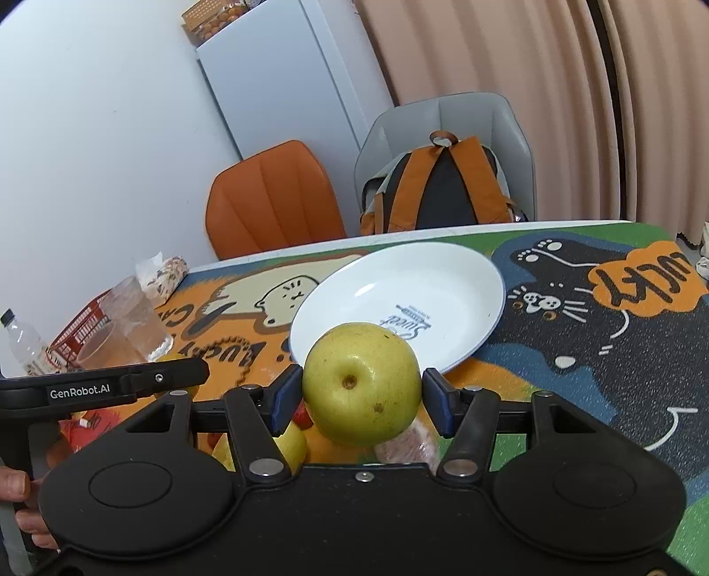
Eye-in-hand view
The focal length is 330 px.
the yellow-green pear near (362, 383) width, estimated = 0.048 metres
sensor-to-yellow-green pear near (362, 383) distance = 0.119 metres
